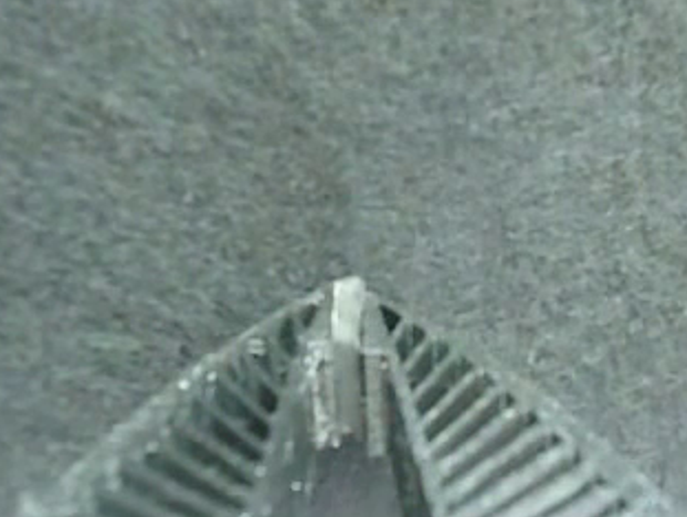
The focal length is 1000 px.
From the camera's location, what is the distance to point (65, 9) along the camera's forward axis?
112mm

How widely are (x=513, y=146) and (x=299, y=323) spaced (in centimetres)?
3.3

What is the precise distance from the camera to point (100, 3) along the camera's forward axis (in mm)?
112

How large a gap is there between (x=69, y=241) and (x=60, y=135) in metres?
0.012

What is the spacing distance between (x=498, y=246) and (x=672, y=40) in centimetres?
3.3

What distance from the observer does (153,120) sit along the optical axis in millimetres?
115

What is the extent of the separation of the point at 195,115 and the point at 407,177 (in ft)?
0.083

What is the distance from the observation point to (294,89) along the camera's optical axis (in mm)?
115

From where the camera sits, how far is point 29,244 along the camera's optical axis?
4.56 inches

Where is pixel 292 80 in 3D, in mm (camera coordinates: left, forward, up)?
(6, 115, 20)

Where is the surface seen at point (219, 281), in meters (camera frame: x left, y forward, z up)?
(0.014, 0.118, -0.003)

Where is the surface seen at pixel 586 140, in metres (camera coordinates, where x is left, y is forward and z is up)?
(-0.030, 0.119, 0.014)

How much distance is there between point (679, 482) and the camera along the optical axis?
12.8 centimetres

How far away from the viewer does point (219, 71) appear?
11.4cm

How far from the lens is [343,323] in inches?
4.64

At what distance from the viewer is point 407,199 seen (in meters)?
0.119

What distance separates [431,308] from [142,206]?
1.40 inches

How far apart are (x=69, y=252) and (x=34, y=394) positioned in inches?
0.65
